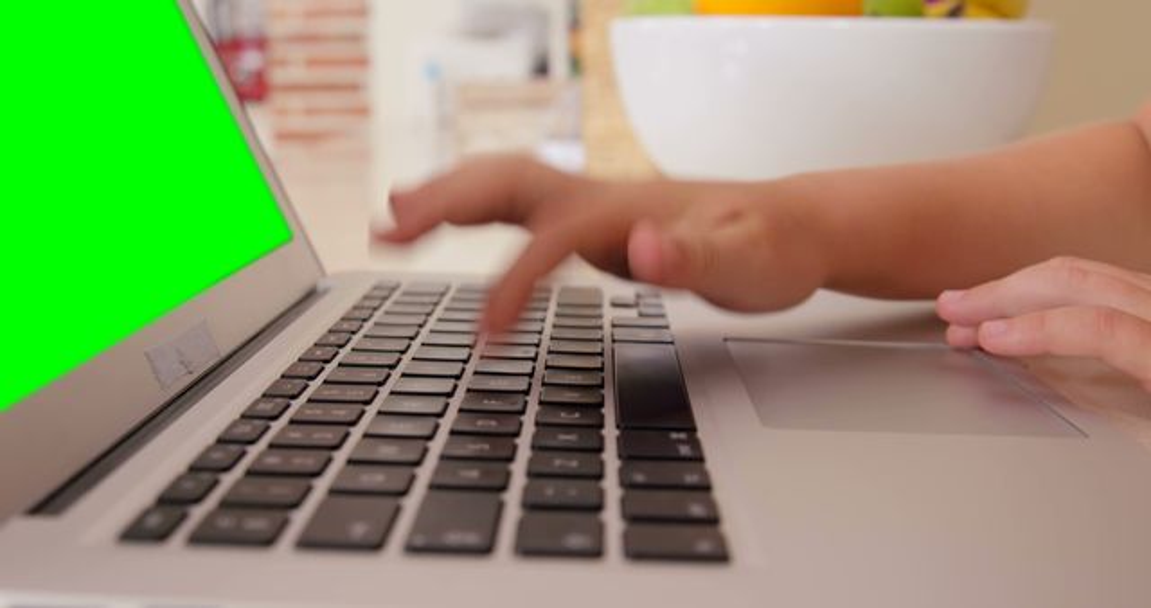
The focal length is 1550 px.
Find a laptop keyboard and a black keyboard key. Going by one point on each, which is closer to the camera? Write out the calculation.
Laptop keyboard: at (482, 427), depth ≈ 36.1 cm
Black keyboard key: at (351, 524), depth ≈ 30.8 cm
Compare the depths: 30.8 < 36.1
Closer: black keyboard key
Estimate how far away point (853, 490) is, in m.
0.336
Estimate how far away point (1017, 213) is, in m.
0.511
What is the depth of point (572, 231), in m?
0.398
